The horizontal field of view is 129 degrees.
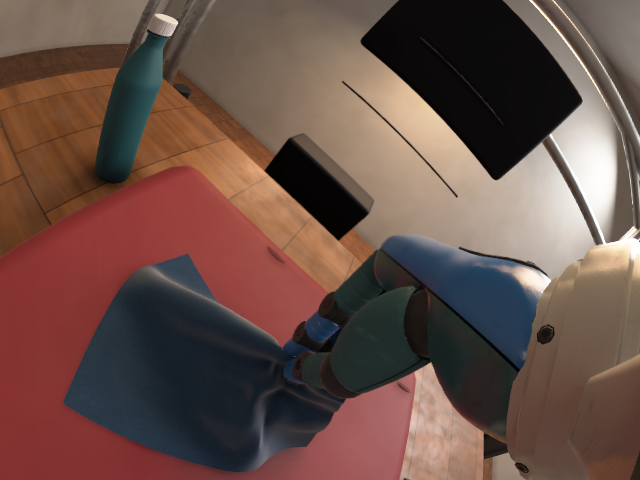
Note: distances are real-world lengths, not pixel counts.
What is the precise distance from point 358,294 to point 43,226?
0.335 metres

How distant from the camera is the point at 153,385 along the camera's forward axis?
156 mm

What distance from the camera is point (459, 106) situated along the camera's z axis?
0.795 m

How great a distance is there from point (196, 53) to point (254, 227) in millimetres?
2591

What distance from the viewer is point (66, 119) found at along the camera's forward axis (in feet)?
0.942

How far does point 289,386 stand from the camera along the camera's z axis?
0.548 feet

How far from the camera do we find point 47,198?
22.3cm

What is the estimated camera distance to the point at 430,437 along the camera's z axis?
39.0cm

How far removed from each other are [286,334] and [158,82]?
11.75 inches

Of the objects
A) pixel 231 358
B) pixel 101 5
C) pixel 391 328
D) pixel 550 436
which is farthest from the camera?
pixel 101 5

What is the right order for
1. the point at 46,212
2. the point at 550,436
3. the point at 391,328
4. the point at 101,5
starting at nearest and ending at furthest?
the point at 550,436 < the point at 391,328 < the point at 46,212 < the point at 101,5

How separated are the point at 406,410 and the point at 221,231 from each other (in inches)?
12.09

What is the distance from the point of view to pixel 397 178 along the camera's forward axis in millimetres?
2042

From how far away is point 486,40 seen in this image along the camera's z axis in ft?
2.137

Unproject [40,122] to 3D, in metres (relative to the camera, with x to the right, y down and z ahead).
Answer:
(-0.419, -0.176, 0.249)

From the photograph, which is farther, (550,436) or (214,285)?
(214,285)

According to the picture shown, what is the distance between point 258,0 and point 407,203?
2.050m

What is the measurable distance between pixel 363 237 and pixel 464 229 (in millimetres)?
843

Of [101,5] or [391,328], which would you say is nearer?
[391,328]

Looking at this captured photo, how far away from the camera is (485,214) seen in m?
1.924

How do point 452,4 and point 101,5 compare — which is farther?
point 101,5

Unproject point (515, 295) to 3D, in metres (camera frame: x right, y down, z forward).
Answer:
(0.045, 0.013, 0.054)

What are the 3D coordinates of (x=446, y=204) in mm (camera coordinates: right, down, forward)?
(963, -270, 2002)
